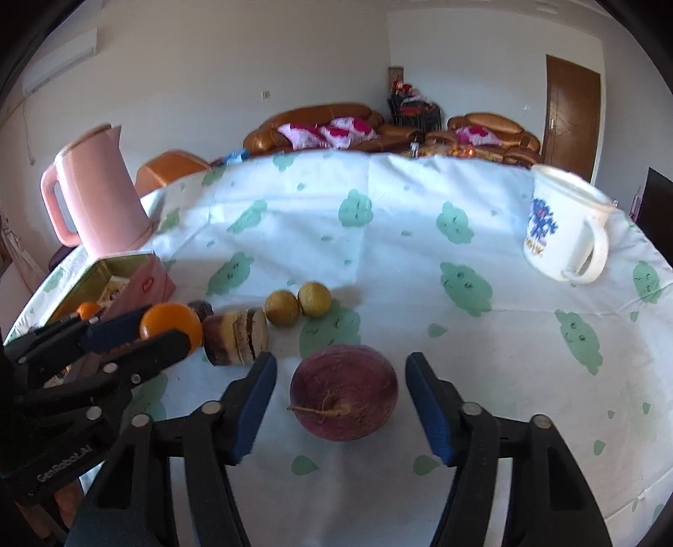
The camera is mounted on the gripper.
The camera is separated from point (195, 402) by 0.141 metres.
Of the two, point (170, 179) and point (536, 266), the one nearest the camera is point (536, 266).
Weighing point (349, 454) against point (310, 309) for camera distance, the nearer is point (349, 454).
